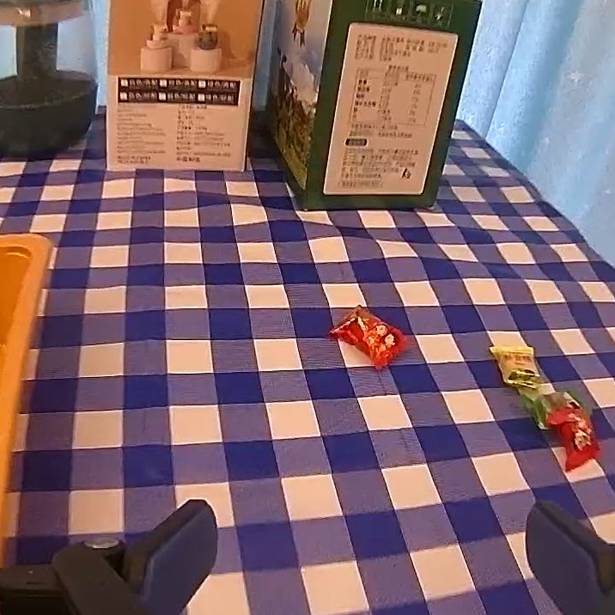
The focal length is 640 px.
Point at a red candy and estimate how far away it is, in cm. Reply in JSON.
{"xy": [368, 333], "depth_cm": 41.7}
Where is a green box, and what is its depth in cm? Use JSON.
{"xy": [363, 46], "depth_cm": 45.8}
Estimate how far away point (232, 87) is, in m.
0.528
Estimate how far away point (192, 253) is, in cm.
46.5
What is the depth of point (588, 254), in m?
0.572
